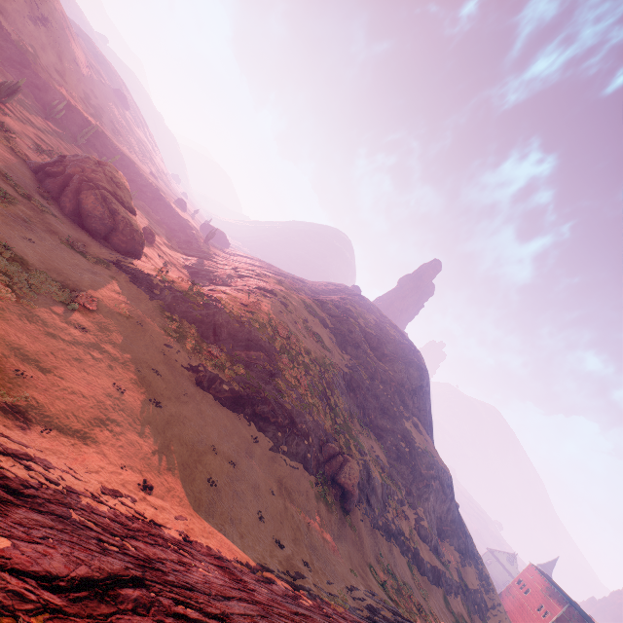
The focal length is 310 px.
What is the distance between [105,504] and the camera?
885cm

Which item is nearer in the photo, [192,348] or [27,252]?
[27,252]

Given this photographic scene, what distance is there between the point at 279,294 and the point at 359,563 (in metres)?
31.6

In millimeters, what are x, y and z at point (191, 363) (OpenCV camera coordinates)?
(-8563, 3709, 22188)

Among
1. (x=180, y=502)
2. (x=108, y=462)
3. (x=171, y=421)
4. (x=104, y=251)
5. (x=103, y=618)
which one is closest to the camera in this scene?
(x=103, y=618)

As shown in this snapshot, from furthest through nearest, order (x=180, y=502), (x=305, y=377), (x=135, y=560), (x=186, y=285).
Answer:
(x=305, y=377) → (x=186, y=285) → (x=180, y=502) → (x=135, y=560)

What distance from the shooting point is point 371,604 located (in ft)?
56.6

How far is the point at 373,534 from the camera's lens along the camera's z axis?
28812 millimetres

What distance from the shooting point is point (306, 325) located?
147 ft

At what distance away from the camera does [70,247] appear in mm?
21344

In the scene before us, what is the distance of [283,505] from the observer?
19.8 meters

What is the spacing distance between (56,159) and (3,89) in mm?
14739

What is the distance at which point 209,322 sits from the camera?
2667 cm

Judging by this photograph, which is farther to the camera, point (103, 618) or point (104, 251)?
point (104, 251)

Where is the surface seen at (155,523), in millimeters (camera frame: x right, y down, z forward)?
(-5023, 6807, 10016)

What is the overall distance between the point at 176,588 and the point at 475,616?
53.0m

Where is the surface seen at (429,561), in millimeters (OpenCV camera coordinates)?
(13325, 28130, 35094)

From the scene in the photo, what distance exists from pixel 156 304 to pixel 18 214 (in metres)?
9.42

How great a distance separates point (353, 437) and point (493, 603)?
3745 centimetres

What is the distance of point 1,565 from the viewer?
3.96 metres

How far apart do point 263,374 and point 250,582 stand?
17975 mm

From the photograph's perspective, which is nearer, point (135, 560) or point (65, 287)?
point (135, 560)

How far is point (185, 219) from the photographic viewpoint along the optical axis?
229 ft
